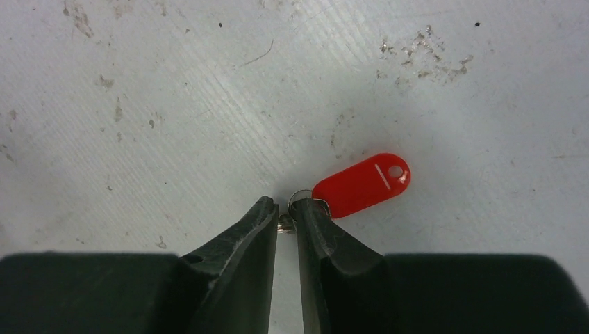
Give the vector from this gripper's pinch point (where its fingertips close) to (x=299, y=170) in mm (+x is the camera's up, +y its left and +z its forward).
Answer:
(16, -6, 2)

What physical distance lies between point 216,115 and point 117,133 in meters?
0.061

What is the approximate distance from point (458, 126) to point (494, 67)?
2.8cm

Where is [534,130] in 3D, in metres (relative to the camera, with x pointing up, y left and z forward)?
(0.015, -0.104, 0.128)

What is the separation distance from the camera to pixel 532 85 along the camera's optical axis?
0.124m

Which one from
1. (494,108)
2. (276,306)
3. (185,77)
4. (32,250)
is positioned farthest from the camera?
(32,250)

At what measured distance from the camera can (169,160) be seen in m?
0.164

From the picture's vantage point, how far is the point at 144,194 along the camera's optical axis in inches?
6.79

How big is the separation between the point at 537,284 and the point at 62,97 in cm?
21.3

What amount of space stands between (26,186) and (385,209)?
21.7cm

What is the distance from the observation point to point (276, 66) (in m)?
0.142

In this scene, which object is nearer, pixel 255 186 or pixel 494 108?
pixel 494 108

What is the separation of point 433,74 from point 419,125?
0.074 ft

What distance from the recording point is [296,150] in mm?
149

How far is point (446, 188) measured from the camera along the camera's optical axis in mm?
141

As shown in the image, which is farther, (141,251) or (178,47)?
(141,251)

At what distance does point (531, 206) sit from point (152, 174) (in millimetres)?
190

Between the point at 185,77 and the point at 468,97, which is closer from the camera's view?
the point at 468,97

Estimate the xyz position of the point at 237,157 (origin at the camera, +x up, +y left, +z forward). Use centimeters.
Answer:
(0.5, 2.8, 15.6)

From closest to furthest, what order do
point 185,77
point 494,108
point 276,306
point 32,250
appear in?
point 494,108
point 185,77
point 276,306
point 32,250

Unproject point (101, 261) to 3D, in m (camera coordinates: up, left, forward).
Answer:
(-0.011, 0.022, 0.034)

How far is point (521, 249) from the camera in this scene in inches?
5.55

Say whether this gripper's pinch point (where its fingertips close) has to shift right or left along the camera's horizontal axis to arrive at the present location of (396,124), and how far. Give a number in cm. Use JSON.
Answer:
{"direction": "right", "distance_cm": 5.1}

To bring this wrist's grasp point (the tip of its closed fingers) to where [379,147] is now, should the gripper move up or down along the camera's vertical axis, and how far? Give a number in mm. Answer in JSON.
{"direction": "up", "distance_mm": 27}

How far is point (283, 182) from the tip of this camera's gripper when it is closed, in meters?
0.011

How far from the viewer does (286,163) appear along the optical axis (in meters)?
0.152

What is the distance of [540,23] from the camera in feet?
0.391
